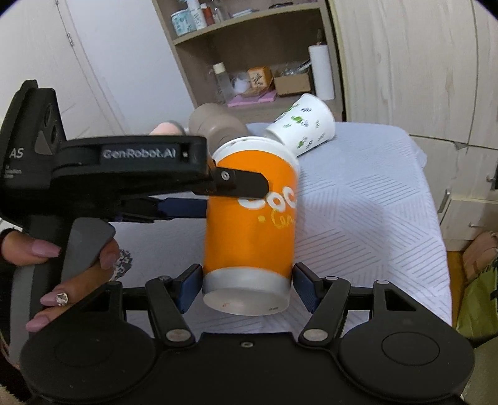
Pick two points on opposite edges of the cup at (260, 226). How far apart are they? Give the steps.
Physical span ≈ 6.1 cm
Endpoints: (206, 223), (294, 228)
Apparent span = √((294 - 206)² + (228 - 223)²) = 88 px
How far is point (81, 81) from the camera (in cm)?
97.2
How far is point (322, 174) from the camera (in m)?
0.266
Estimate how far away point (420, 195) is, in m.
0.203
